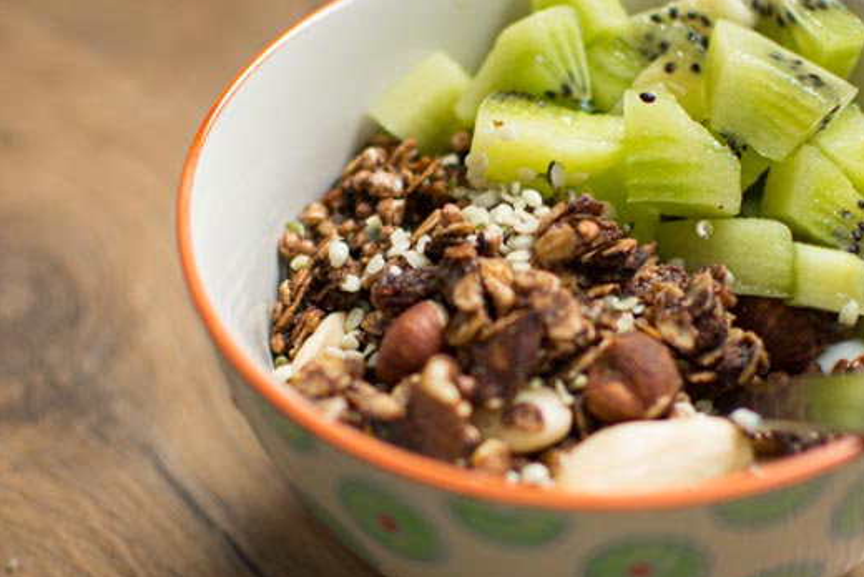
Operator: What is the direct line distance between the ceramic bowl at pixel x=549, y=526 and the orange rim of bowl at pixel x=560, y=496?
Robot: 0.2 inches
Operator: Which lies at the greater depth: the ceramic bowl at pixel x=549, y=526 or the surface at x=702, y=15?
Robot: The surface at x=702, y=15
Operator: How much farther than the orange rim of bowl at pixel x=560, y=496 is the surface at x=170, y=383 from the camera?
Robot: 4.4 inches
